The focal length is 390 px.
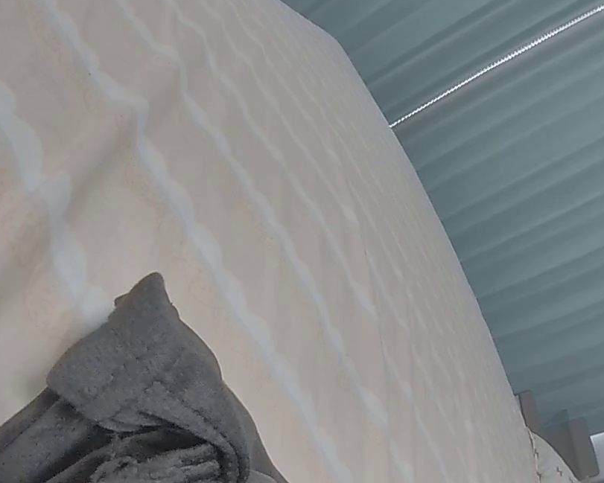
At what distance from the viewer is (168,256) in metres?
0.175

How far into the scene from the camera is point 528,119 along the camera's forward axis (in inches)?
51.84

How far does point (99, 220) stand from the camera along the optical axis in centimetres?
14.9

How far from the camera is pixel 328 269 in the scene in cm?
32.0

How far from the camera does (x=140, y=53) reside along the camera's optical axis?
9.11 inches

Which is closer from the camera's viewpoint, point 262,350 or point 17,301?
point 17,301

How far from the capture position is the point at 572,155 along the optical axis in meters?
1.301

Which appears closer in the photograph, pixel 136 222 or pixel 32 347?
pixel 32 347

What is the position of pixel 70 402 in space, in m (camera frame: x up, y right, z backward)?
(-0.049, -0.070, -0.098)

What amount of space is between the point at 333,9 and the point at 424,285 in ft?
4.116

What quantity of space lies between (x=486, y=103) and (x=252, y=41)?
119.2cm

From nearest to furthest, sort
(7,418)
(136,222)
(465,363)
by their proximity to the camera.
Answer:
(7,418) → (136,222) → (465,363)

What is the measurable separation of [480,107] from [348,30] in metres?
0.565

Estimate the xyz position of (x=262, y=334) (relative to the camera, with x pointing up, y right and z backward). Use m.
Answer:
(-0.052, -0.021, -0.211)

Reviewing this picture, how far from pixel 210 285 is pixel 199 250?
0.020 meters

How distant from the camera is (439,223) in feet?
3.786

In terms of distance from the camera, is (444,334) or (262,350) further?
(444,334)

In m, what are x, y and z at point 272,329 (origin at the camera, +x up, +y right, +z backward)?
(-0.051, -0.017, -0.221)

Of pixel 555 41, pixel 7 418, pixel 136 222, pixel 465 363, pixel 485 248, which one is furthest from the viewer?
pixel 485 248

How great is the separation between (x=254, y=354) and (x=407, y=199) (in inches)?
26.99

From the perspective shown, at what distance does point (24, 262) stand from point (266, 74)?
37.3cm

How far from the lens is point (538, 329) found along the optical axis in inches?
60.01

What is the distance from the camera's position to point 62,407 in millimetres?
99
